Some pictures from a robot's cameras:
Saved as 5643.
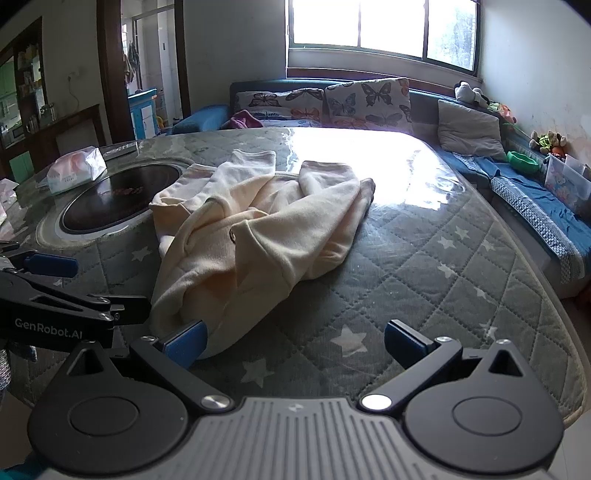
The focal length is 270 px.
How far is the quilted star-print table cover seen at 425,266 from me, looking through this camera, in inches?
Approximately 9.5 inches
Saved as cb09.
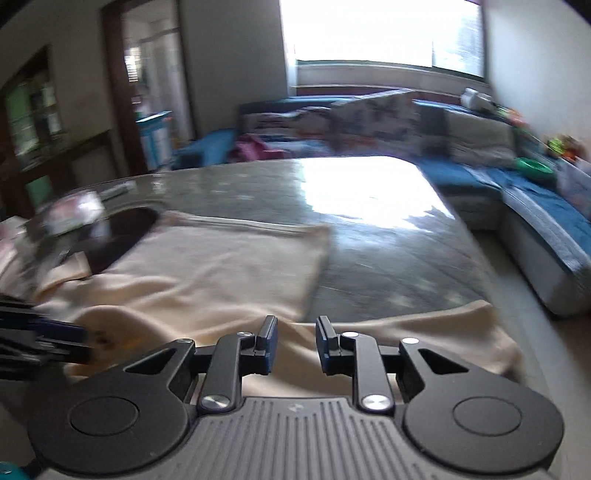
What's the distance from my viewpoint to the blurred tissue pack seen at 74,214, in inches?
Approximately 17.4 inches
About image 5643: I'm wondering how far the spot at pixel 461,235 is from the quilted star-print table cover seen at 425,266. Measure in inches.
Approximately 3.7 inches
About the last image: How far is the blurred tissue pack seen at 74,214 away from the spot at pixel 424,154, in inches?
Approximately 77.2 inches
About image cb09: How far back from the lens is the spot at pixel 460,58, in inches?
Approximately 73.1 inches
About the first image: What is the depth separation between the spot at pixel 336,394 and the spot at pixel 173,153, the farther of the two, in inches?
Approximately 14.1 inches
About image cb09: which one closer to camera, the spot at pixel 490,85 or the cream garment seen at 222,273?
The cream garment seen at 222,273
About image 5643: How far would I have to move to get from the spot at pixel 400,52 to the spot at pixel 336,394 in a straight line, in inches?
Approximately 117.8 inches
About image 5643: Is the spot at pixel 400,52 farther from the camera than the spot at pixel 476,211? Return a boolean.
True
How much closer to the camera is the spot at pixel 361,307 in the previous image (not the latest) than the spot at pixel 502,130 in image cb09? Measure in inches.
49.0 inches
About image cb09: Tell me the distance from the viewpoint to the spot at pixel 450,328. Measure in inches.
Approximately 8.7 inches
